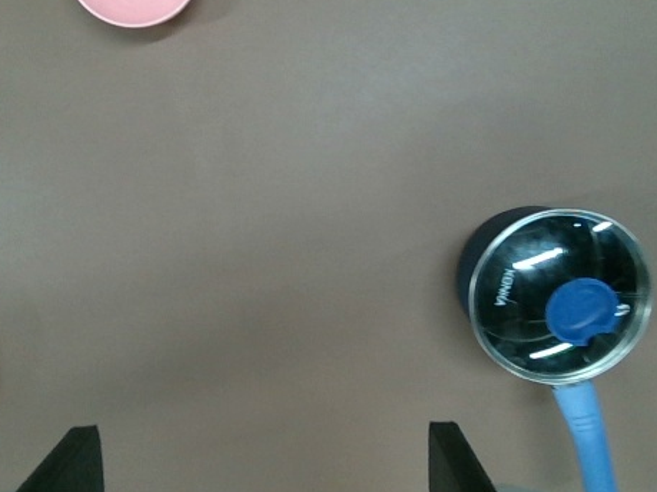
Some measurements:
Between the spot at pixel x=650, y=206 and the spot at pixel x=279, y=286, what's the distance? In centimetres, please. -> 40.8
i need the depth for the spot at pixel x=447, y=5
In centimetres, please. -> 56.7
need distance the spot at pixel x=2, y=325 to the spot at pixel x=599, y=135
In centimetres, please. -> 69.6
